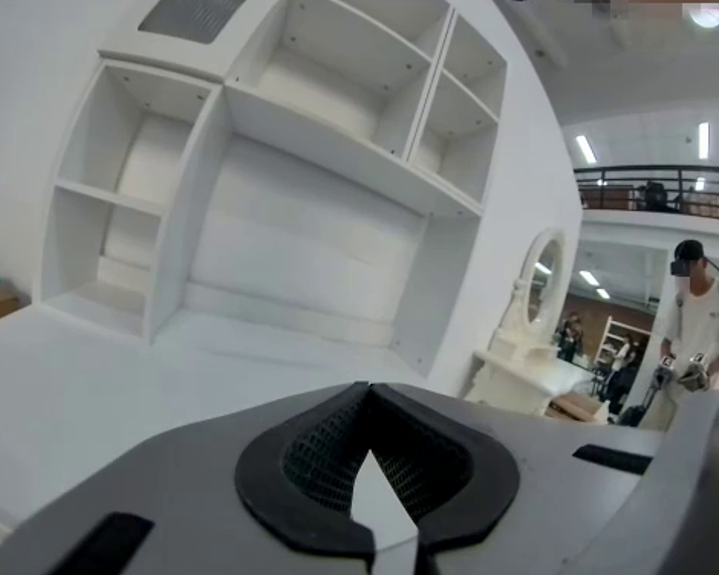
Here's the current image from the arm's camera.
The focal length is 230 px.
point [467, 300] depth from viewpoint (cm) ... 100.7
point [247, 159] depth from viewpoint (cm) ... 54.0
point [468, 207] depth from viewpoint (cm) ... 57.8
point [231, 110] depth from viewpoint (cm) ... 38.7
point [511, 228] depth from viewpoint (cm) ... 105.6
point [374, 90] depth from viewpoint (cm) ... 60.4
